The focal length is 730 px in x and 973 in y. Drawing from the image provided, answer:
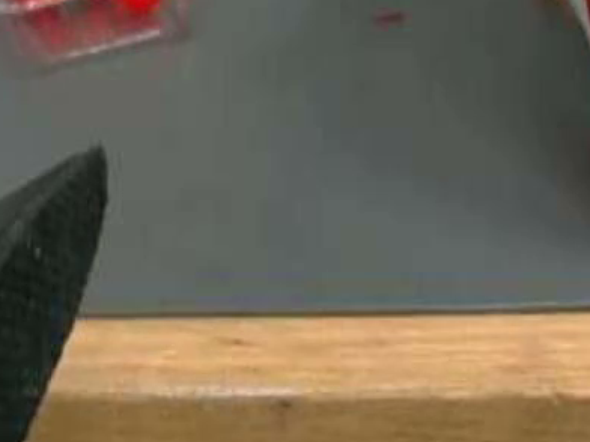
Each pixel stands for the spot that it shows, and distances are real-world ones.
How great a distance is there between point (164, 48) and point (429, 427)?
0.745ft

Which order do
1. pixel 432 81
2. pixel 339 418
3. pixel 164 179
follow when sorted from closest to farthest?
pixel 339 418 < pixel 164 179 < pixel 432 81

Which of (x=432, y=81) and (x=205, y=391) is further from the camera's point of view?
(x=432, y=81)

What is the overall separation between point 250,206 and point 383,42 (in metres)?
0.14

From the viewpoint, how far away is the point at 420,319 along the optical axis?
0.588 feet

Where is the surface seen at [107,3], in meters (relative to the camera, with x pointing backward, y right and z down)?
(-0.347, -0.087, -0.077)

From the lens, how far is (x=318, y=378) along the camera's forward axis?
16.6cm

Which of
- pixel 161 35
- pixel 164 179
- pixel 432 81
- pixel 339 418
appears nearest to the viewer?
pixel 339 418

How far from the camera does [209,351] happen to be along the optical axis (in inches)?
6.96

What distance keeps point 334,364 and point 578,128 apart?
0.440 ft

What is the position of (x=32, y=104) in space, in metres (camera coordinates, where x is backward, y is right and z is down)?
(-0.301, -0.105, -0.036)

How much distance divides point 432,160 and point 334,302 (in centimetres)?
7.4

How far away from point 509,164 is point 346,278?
0.07m

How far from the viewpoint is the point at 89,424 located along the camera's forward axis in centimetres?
17.1

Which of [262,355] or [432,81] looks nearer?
[262,355]

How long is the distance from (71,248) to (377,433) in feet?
0.26

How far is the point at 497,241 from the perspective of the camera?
0.657 ft

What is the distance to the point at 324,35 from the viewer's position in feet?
1.16

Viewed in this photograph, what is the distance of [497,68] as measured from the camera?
30.4 centimetres

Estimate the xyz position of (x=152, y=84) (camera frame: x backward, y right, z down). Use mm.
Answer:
(-310, -59, -43)

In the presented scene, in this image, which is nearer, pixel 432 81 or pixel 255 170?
pixel 255 170

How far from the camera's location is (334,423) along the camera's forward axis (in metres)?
0.16

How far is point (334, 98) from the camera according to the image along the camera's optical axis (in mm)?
288
